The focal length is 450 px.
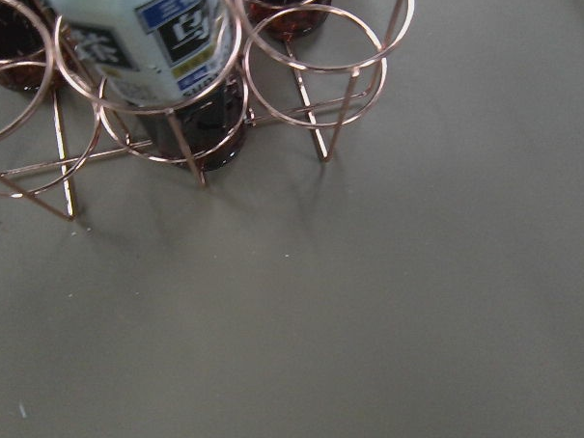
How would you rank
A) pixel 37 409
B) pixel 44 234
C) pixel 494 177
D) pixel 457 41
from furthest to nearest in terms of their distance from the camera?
pixel 457 41 > pixel 494 177 > pixel 44 234 > pixel 37 409

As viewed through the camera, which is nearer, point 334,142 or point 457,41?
point 334,142

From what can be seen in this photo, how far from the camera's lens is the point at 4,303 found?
0.276m

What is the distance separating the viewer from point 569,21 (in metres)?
0.340

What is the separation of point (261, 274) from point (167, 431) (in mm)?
107

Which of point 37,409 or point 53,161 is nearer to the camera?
point 37,409

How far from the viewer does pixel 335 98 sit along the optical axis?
0.317m

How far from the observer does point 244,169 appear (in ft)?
0.996

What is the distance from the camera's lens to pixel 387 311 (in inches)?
11.19

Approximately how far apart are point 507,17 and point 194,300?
1.012 ft

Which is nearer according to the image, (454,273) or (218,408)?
(218,408)

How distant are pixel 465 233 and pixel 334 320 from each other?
0.105 metres

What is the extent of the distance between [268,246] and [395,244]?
83mm

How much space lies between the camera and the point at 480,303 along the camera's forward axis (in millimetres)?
287

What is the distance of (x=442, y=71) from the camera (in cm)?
32.7

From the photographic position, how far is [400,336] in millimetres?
281

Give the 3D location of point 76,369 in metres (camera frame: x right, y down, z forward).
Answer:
(-0.129, 0.091, 0.269)

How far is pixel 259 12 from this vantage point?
0.297 m

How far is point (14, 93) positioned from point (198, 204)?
155 mm

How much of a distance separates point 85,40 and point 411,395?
252 mm

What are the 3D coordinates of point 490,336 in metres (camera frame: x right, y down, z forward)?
(0.124, 0.073, 0.283)

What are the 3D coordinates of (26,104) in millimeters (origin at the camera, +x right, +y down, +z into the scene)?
(-184, -80, 309)

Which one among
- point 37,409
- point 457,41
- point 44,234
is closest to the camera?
point 37,409
